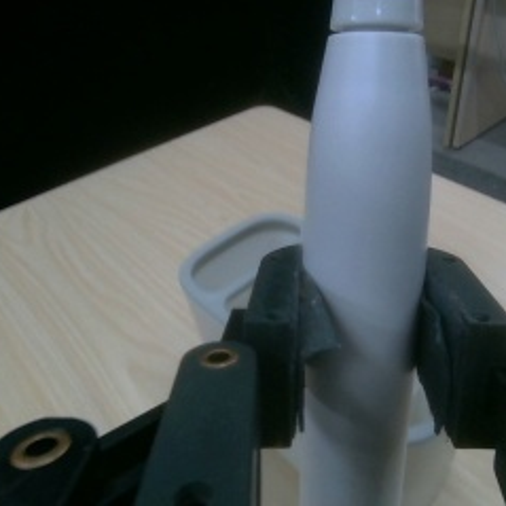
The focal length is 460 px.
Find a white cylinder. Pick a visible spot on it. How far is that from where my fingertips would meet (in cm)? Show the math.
Where the fingertips would meet: at (350, 287), depth ≈ 11.2 cm
White cylinder: at (369, 140), depth ≈ 8.4 cm
Ahead = object depth - fingertip depth = 8.4 - 11.2 = -2.8 cm
Right of the fingertips ≈ 0.1 cm
Down from the fingertips ≈ -2.9 cm
Distance = sqrt(ahead^2 + right^2 + down^2) = sqrt((-2.8)^2 + 0.1^2 + (-2.9)^2) = 4.0 cm
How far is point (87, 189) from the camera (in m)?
0.507
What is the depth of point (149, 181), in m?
0.516
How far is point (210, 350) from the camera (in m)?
0.072
